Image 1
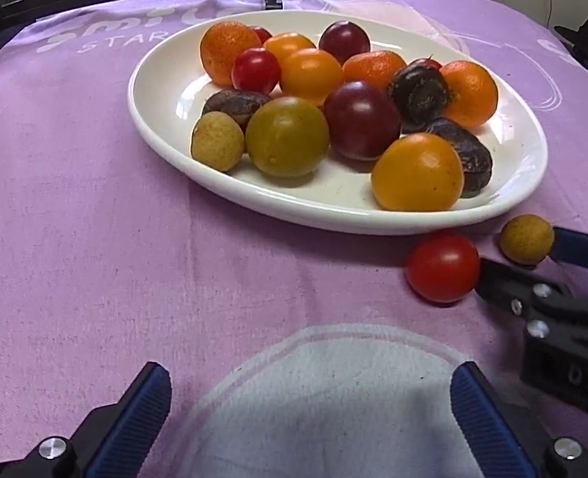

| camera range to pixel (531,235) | 6 in |
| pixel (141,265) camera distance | 6 in |
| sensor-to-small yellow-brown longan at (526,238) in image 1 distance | 6 in |
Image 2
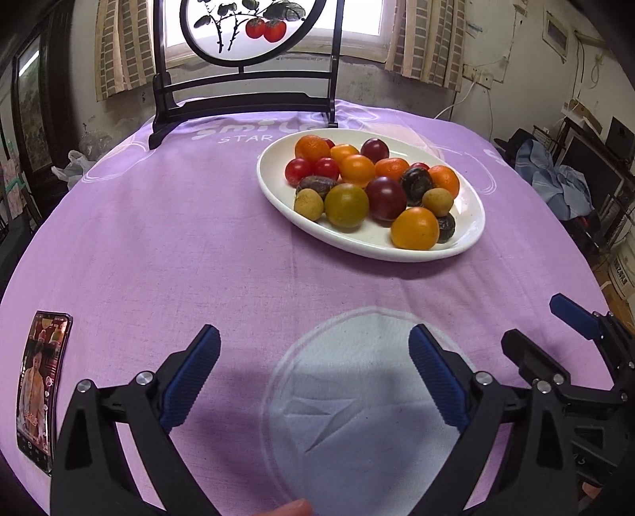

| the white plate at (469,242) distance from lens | 7 in |
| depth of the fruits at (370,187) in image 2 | 8 in |
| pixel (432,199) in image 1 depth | 6 in |
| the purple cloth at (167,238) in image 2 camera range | 8 in |
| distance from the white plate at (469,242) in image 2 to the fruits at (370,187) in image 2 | 4 in |
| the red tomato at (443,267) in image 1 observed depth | 6 in |
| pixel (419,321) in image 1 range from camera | 6 in |
